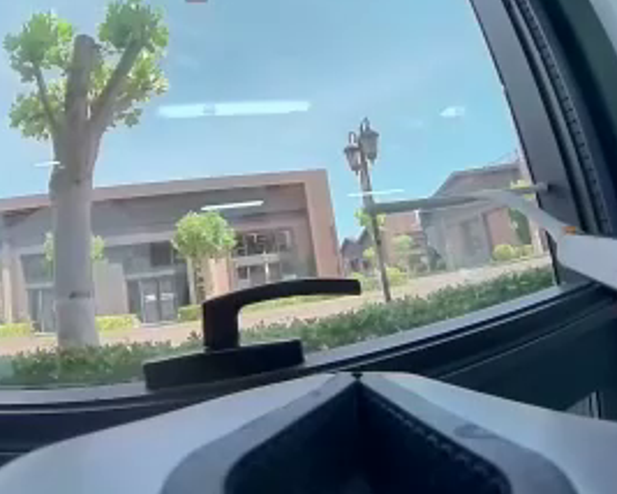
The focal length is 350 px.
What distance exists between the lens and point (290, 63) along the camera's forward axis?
367mm

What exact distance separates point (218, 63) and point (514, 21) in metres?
0.376

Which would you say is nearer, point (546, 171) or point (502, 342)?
point (502, 342)

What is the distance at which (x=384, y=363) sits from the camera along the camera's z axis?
0.248m

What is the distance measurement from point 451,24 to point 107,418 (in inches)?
23.01

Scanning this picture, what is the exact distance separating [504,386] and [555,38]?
402 millimetres

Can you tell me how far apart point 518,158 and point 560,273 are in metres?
0.158

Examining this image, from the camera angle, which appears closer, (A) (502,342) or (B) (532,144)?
(A) (502,342)

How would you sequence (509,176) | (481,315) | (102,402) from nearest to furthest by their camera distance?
(102,402)
(481,315)
(509,176)

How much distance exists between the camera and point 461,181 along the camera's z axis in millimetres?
383

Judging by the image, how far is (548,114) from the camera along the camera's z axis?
0.336 meters

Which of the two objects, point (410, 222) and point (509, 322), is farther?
point (410, 222)

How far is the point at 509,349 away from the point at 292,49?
1.264ft

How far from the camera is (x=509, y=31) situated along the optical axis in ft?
1.177

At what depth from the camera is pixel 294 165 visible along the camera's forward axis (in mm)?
353

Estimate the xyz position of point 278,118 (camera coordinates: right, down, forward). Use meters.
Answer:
(-0.034, -0.135, 0.356)

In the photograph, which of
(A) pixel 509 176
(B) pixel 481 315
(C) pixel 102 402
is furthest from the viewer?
(A) pixel 509 176

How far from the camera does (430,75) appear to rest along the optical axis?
0.396 m

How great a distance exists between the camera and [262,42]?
1.195ft

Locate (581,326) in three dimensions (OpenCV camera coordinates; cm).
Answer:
(25.8, 8.3, 27.6)

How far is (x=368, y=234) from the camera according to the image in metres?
0.356

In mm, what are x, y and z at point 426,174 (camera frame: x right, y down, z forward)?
(133, -82, 376)

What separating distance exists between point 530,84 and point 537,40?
57 millimetres
